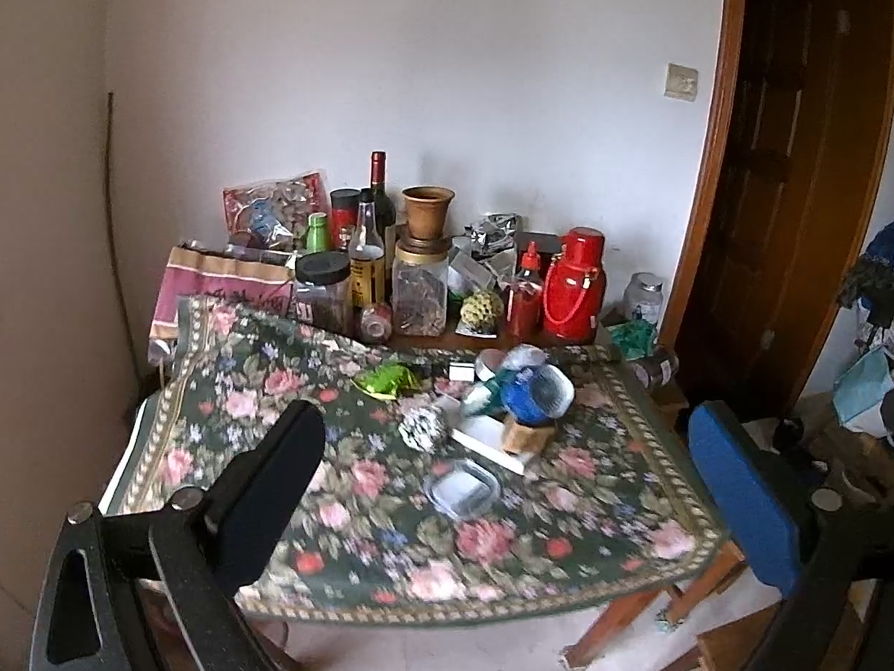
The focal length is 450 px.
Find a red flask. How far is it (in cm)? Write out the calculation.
Location: (577, 281)
Opposite edges: (563, 340), (588, 228)
Span in the image = sqrt((588 - 563)**2 + (340 - 228)**2) = 115 px
Actual span ~ 19.5 cm
Distance = focal length * actual span / span in the image = 450 * 19.5 / 115 = 76.3 cm
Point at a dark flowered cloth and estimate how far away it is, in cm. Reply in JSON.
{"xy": [613, 513], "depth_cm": 44.8}
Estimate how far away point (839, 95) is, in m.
1.23
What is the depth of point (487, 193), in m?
1.00
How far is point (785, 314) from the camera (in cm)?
162.5
